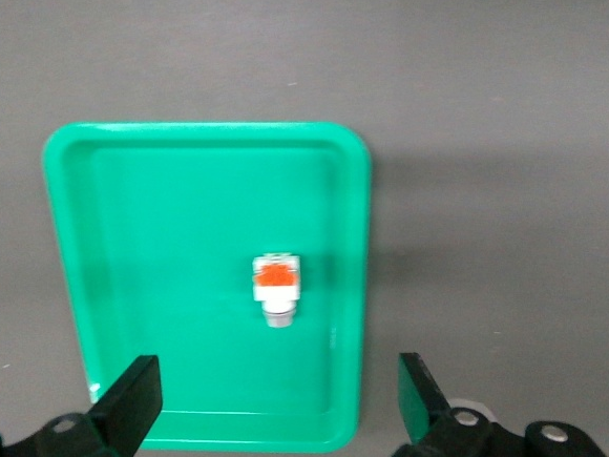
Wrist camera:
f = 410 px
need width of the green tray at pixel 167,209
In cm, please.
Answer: That'd be about 26.2 centimetres.
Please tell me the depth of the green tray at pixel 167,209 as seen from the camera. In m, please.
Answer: 0.364 metres from the camera.
